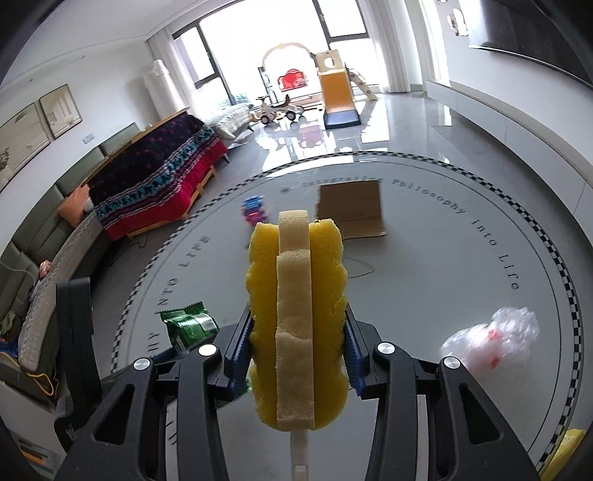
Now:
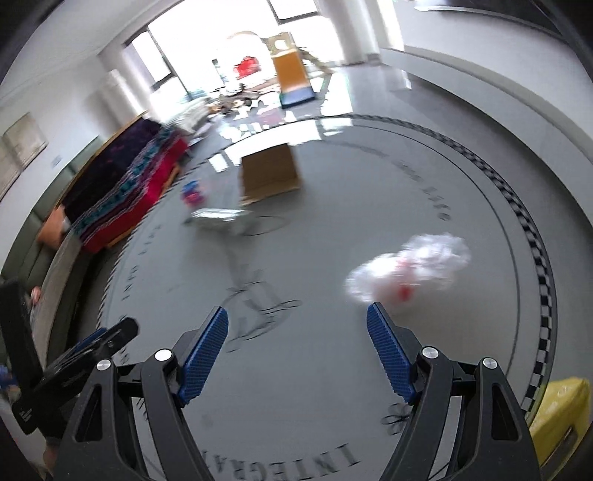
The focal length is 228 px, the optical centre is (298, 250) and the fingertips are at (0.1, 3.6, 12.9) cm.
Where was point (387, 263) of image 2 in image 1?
[482, 334]
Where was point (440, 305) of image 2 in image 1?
[517, 374]
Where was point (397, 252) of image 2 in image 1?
[489, 323]
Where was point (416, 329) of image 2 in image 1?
[496, 394]
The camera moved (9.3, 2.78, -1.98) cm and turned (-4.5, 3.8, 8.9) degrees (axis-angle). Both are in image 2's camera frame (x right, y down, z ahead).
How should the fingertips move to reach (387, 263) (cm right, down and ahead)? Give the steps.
Same point in image 1: (482, 334)
Lens distortion: too large to triangulate
Estimated depth ≈ 21.3 cm
Right of the camera ≈ 8.7 cm
Down from the camera ≈ 1.3 cm
Offset = (right, down, depth) − fingertips = (8.7, 1.3, 21.3) − (0.1, 3.6, 12.9) = (8.6, -2.3, 8.4) cm
Between the fingers? no
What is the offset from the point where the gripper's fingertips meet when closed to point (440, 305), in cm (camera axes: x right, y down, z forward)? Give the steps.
Same point in image 1: (517, 374)
Lens distortion: too large to triangulate
Estimated depth ≈ 17.8 cm
Right of the camera ≈ 13.2 cm
Down from the camera ≈ 5.1 cm
Offset = (right, down, depth) − fingertips = (13.2, 5.1, 17.8) − (0.1, 3.6, 12.9) = (13.1, 1.5, 4.9) cm
Between the fingers? no
